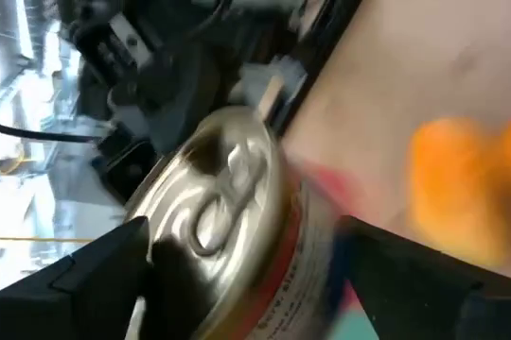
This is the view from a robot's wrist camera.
The camera sees the can at a depth of 4 inches.
The camera sees the yellow-orange fruit at (457, 202) at a depth of 8 inches.
In this image, the yellow-orange fruit at (457, 202) sits on the gripper's right.
Going by the hand-eye camera, the hand must shift toward the can up.
